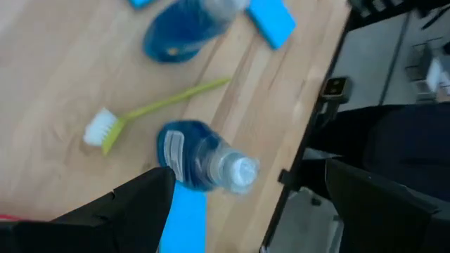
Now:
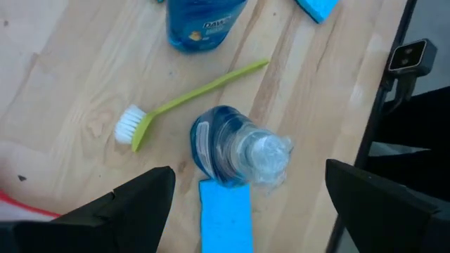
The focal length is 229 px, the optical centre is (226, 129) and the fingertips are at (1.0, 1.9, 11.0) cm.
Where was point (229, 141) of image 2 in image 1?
[208, 157]
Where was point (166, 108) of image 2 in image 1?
[137, 114]
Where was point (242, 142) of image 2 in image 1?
[221, 160]
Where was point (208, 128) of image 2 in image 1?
[183, 140]
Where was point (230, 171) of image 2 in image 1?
[207, 182]
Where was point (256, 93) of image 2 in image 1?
[218, 105]
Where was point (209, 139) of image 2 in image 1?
[184, 150]
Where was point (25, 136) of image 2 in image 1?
out of view
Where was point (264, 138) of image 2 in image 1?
[240, 160]
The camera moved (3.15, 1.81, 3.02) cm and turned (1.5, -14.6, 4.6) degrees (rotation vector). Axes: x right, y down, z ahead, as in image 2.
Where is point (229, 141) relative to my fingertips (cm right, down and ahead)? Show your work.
In image 1: (208, 157)
Lens distortion: small
Without the rotation = (208, 157) rotated by (-1.5, 14.6, -4.6) degrees = (269, 163)
Shift in x = 269 - 229 = 40 px
Pixels from centre = 269 - 226 = 43 px
Depth = (focal length * move right - pixels from centre * move ahead) / shift = (229 * 3.15 - 43 * 3.02) / 40 = (721.35 - 129.86) / 40 = 591.49 / 40 = 14.8 cm
Right of the camera = (x - centre x) * depth / focal length = (229 - 226) * 14.8 / 229 = 0.2 cm
Down from the camera = (y - centre y) * depth / focal length = (141 - 129) * 14.8 / 229 = 0.8 cm
Offset = (right, down, depth) - fingertips = (0.2, 0.8, 14.8) - (1.0, 1.9, 11.0) = (-0.8, -1.1, 3.8) cm
Between the fingers? no
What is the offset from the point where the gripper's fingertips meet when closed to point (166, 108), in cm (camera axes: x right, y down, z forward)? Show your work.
In image 1: (137, 114)
Lens distortion: small
Without the rotation = (137, 114) rotated by (-1.5, 14.6, -4.6) degrees = (199, 125)
Shift in x = 199 - 166 = 33 px
Pixels from centre = 199 - 226 = -27 px
Depth = (focal length * move right - pixels from centre * move ahead) / shift = (229 * 3.15 - (-27) * 3.02) / 33 = (721.35 - (-81.54)) / 33 = 802.89 / 33 = 24.3 cm
Right of the camera = (x - centre x) * depth / focal length = (166 - 226) * 24.3 / 229 = -6.4 cm
Down from the camera = (y - centre y) * depth / focal length = (108 - 129) * 24.3 / 229 = -2.2 cm
Offset = (right, down, depth) - fingertips = (-6.4, -2.2, 24.3) - (1.0, 1.9, 11.0) = (-7.4, -4.1, 13.3) cm
Between the fingers? no
